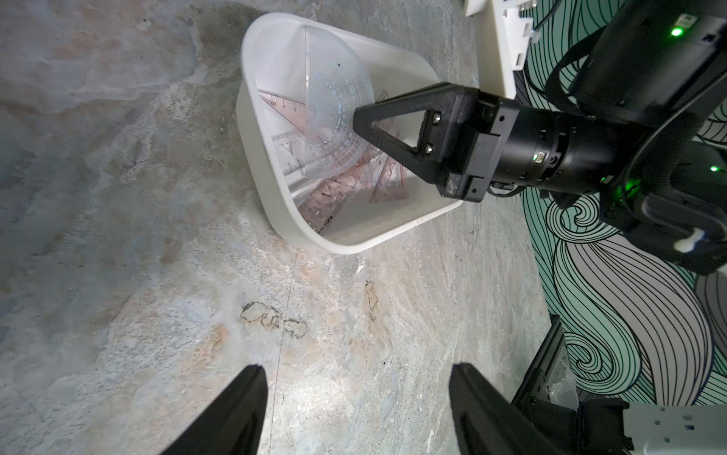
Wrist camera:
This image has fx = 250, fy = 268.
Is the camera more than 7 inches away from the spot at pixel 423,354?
yes
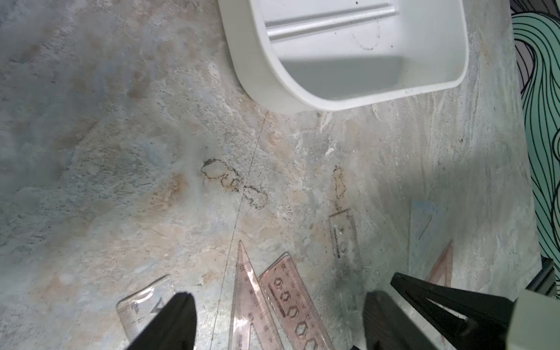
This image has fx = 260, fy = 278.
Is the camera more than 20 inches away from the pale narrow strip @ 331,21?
no
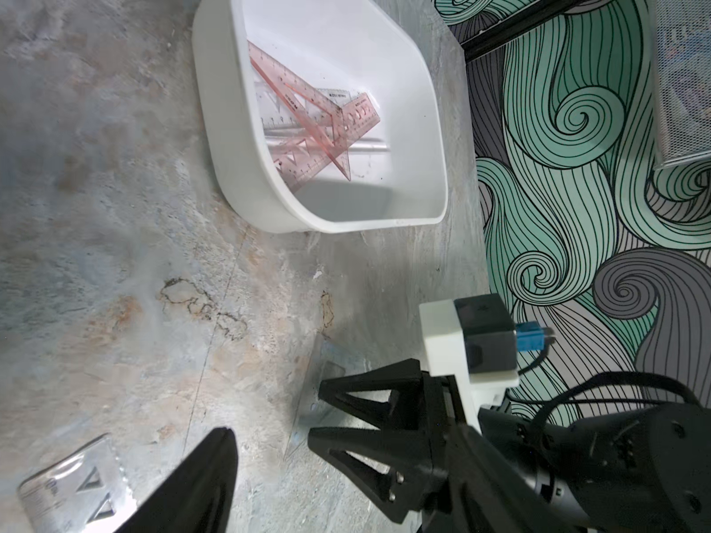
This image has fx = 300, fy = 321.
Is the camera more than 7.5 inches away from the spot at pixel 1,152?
no
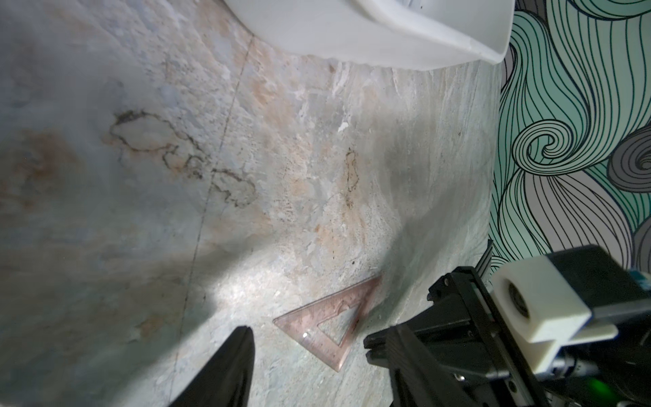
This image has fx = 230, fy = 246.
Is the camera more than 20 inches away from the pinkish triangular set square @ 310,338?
no
